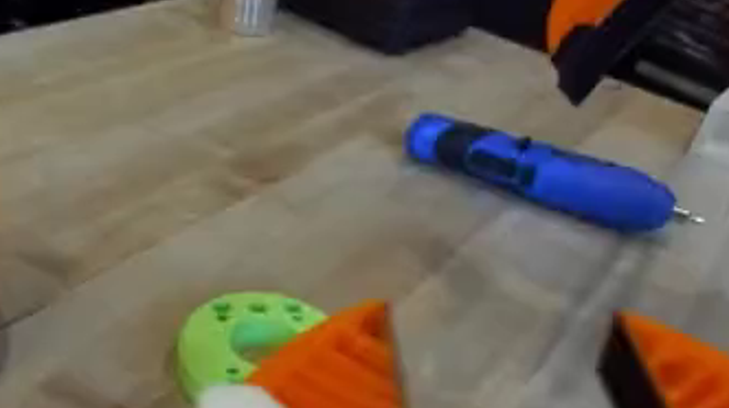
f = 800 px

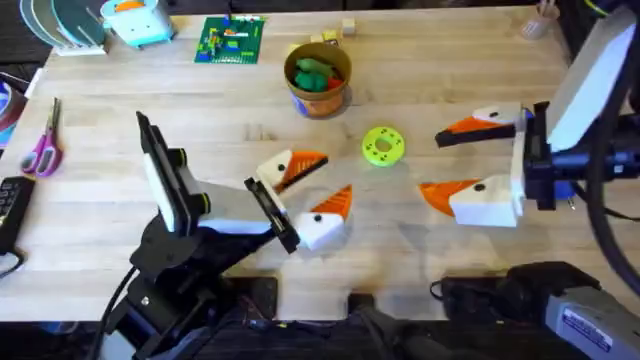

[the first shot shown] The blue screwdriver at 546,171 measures 5cm across.
